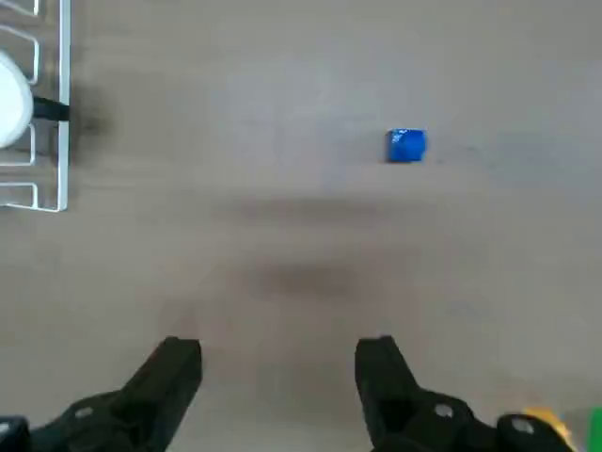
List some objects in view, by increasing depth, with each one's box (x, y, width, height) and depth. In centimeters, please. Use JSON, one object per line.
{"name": "blue cube", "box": [387, 129, 40, 34], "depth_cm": 36.1}
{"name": "white wire dish rack", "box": [0, 0, 71, 212], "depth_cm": 40.8}
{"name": "yellow object", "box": [523, 407, 55, 44], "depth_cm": 45.9}

